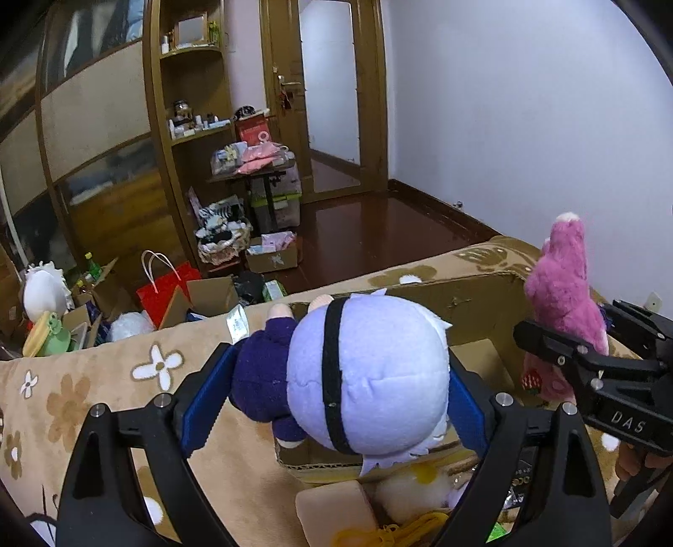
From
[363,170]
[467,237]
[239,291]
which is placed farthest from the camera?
[363,170]

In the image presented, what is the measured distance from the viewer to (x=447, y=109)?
4.145ft

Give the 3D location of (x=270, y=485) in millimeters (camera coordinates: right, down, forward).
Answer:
(-60, 200, 179)

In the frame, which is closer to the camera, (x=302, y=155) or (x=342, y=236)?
(x=342, y=236)

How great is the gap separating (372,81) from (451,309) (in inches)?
78.75

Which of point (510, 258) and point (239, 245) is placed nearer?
point (510, 258)

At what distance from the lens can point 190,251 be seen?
115.2 cm

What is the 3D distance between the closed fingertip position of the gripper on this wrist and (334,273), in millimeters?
1115

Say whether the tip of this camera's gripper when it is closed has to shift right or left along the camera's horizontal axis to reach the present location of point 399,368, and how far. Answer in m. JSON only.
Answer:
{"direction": "right", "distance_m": 0.021}

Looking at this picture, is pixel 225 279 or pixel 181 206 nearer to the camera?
pixel 225 279

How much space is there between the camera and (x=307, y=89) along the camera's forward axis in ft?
4.96

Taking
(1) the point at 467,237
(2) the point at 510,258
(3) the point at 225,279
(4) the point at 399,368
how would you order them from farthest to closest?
1. (1) the point at 467,237
2. (3) the point at 225,279
3. (2) the point at 510,258
4. (4) the point at 399,368

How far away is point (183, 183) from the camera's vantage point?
1.04 m

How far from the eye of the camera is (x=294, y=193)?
145.0cm

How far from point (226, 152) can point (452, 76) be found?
1362mm

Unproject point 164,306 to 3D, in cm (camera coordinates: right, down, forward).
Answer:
(-53.1, 10.0, 68.7)

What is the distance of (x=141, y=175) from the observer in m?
0.94

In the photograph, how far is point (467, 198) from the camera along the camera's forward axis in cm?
140.3

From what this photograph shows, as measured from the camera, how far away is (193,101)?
96.9 cm

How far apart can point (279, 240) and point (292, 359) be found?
1.18 m

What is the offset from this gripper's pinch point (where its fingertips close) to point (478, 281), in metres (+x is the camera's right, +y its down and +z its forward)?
(0.147, -0.028, 0.103)

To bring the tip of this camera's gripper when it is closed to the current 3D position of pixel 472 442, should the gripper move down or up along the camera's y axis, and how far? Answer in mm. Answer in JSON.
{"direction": "down", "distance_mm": 19}

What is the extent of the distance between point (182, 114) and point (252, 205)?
0.67 m

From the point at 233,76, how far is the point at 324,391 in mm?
1842

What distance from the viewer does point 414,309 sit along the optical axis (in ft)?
0.31

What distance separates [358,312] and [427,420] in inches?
1.81

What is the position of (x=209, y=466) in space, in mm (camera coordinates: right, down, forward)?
(-129, 199, 191)
